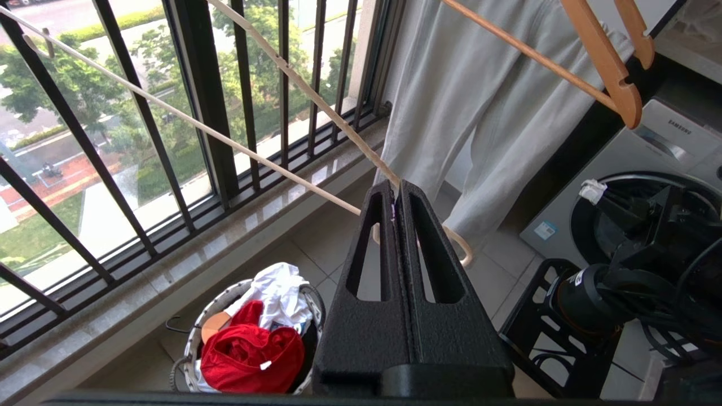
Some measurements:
Operator: Report the depth value at the laundry basket at column 195, row 344.
Robot: 39.7 inches.
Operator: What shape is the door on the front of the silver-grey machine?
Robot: The door is round.
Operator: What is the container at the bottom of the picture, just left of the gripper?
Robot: It is a laundry basket with clothes in it.
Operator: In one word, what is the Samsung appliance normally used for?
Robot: Laundry
Operator: camera to the spot at pixel column 462, row 66 distance pls
Robot: 30.0 inches.
Operator: Is the garment at column 251, row 355 in excess of 60 inches from the lens? Yes or no?
Robot: No.
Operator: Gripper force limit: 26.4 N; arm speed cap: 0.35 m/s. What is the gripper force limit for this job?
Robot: 26.4 N
